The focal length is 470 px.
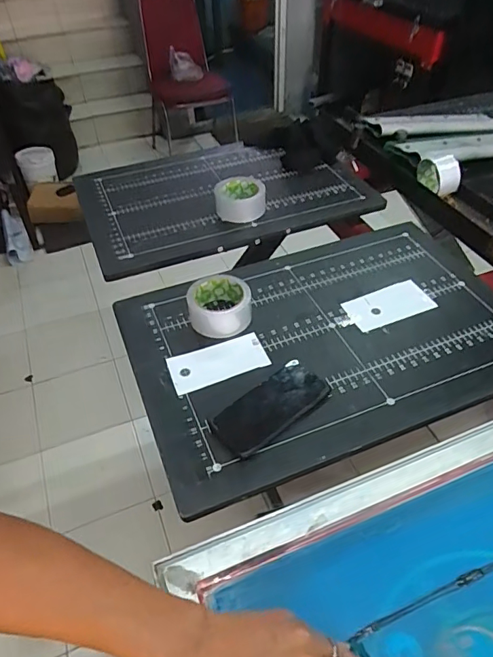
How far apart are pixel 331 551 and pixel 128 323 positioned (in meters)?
0.474

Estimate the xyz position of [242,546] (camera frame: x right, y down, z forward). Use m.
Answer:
(-0.005, 0.224, 0.480)

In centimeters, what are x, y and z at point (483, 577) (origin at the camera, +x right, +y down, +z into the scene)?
(24.3, 25.5, 47.6)

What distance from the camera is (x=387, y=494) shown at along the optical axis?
52.4 cm

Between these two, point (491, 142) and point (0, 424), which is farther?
point (0, 424)

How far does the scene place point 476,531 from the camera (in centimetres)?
50.8

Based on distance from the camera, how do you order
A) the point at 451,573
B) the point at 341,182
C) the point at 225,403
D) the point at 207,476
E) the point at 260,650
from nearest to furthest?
the point at 260,650
the point at 451,573
the point at 207,476
the point at 225,403
the point at 341,182

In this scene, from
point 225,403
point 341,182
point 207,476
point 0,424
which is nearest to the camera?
point 207,476

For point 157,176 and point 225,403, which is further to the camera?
point 157,176

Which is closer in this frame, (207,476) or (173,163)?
(207,476)

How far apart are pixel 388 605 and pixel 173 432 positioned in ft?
1.006

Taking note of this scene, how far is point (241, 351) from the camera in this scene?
0.710m

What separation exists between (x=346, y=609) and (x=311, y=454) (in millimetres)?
175

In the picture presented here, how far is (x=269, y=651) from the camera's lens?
0.322 meters

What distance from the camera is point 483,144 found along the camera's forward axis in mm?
1121

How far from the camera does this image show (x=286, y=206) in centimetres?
100.4

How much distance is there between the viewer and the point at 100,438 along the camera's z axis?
5.349 ft

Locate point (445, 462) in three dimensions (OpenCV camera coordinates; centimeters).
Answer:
(23.2, 15.6, 54.3)

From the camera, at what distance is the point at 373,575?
18.96 inches

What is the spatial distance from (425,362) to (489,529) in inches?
9.72

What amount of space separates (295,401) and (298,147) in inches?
28.45

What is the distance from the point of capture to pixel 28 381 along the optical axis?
1925 mm

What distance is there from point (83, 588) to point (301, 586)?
23.4 cm
